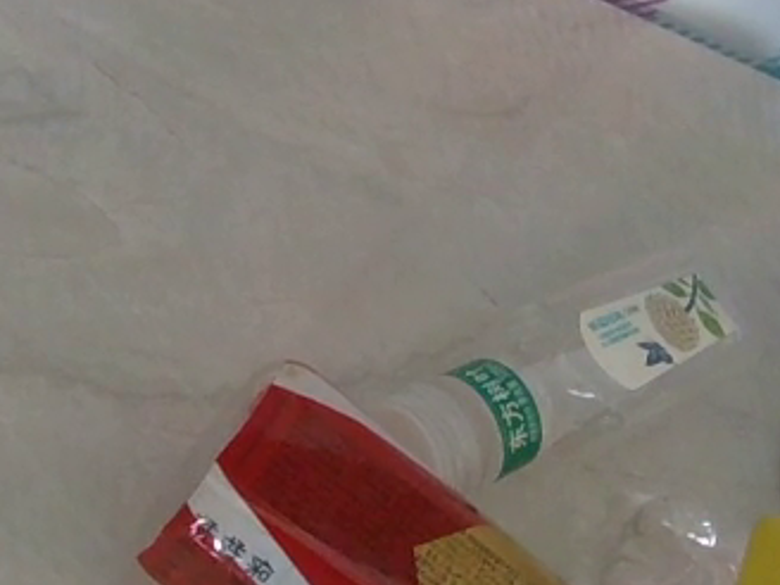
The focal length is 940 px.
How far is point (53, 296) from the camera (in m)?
0.327
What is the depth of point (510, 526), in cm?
32.9
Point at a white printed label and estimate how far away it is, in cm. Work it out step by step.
Position in the image: (643, 334)
Edge pixels: (638, 295), (676, 364)
Span in the image = sqrt((676 - 638)^2 + (364 - 295)^2) = 79 px
True span ≈ 2.8 cm
Distance = focal length * true span / span in the image = 940 * 2.8 / 79 = 33.3 cm
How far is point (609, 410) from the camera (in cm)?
32.0
